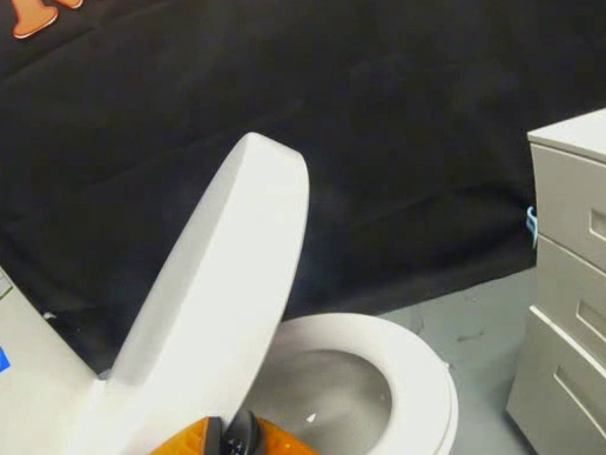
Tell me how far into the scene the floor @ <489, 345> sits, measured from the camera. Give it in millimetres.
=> Estimated at 964 mm.
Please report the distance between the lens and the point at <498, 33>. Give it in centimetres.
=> 92.3 cm or so.
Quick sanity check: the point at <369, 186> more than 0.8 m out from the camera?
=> Yep.
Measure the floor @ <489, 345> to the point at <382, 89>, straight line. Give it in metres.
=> Around 0.876 m, point to point.
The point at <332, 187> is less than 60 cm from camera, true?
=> Nope.
